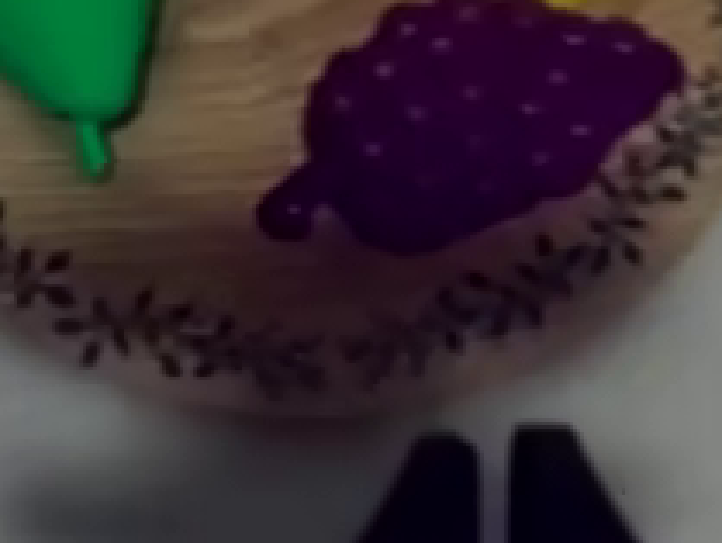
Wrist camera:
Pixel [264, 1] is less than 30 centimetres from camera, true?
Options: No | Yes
No
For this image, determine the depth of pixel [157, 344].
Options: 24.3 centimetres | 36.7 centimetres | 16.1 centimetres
36.7 centimetres
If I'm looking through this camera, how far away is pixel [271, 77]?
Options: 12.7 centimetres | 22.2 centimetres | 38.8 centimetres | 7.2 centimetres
38.8 centimetres
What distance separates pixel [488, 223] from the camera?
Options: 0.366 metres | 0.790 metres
0.366 metres
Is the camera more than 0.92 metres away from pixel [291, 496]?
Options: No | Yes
No
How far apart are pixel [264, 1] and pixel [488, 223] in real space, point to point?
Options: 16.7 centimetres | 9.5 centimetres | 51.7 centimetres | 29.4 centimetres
9.5 centimetres
